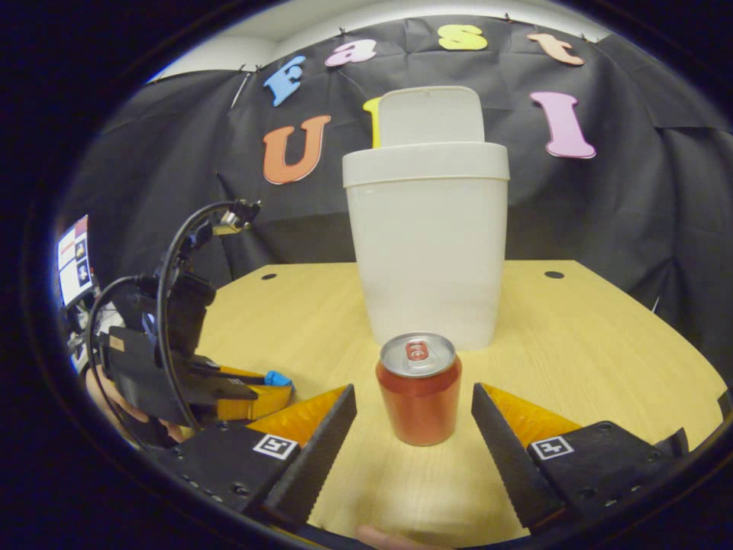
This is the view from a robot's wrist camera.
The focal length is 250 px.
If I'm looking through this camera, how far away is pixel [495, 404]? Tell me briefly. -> About 3.9 in.
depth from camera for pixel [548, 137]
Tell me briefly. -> Close to 17.8 in.
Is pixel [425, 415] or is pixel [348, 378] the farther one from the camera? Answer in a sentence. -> Pixel [348, 378], it's more distant.
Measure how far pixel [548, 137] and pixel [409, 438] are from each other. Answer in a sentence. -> My estimate is 33.3 in.
